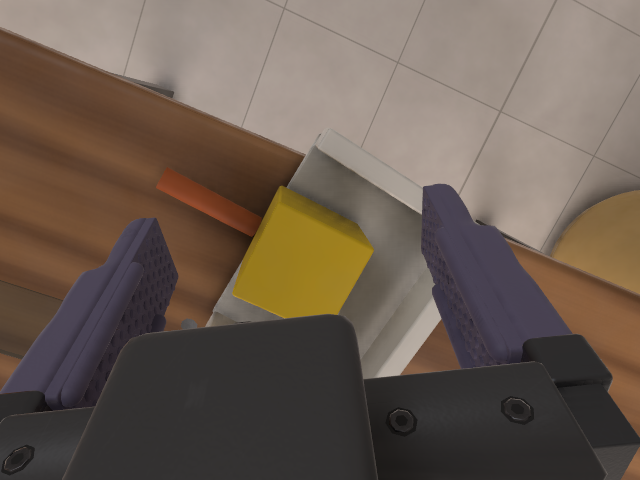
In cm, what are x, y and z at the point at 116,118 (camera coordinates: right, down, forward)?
(-14.0, -8.4, 29.2)

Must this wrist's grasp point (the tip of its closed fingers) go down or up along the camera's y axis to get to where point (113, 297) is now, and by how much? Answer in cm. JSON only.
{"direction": "down", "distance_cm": 1.8}

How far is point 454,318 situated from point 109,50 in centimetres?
112.5

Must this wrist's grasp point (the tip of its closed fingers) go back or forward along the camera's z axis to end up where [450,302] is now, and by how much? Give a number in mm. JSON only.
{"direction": "back", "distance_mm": 31}

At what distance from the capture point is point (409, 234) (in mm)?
322

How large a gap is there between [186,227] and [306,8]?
874mm

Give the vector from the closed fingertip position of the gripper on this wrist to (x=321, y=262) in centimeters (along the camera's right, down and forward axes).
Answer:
(1.1, 1.6, 9.6)

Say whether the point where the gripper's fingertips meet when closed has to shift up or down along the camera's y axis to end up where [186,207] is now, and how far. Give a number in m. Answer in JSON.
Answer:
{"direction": "up", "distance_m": 0.022}

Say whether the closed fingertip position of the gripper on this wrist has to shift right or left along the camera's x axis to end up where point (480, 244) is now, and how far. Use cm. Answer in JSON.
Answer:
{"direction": "right", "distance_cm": 5.3}

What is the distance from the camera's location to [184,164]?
11.95 inches

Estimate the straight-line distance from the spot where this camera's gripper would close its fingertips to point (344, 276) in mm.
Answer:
106

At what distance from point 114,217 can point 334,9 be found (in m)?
0.895

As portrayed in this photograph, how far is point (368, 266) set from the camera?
32.7cm

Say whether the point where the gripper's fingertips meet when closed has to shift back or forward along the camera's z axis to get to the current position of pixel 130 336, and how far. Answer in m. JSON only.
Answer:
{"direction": "back", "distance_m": 0.034}

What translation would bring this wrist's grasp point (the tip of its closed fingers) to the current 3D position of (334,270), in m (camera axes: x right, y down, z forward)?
(0.019, 0.021, 0.098)

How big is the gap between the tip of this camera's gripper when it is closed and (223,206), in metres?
0.140

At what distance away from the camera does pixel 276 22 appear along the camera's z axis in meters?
1.005

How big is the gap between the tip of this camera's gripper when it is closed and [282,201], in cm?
9.3

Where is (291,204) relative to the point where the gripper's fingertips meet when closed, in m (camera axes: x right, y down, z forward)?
(-0.007, -0.019, 0.095)

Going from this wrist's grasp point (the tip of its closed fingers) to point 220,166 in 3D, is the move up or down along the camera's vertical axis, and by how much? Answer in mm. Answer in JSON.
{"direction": "up", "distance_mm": 51}
